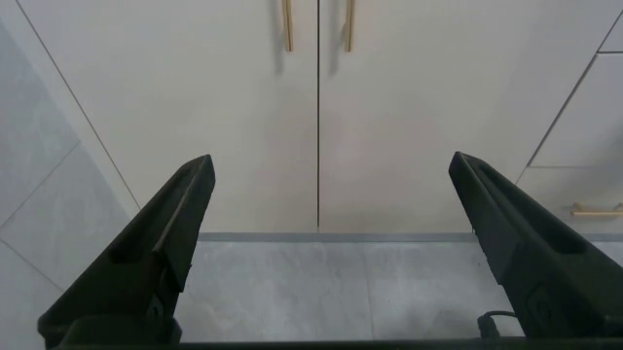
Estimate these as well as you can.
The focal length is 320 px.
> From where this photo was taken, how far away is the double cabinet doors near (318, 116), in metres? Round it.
Around 0.52 m
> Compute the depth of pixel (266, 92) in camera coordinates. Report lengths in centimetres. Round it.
Around 49 cm
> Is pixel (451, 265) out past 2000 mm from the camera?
No
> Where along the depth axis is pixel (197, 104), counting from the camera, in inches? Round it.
Around 20 in
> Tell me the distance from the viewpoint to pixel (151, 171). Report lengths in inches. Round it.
Around 23 in
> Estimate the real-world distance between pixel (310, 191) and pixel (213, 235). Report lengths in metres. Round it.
Around 0.33 m
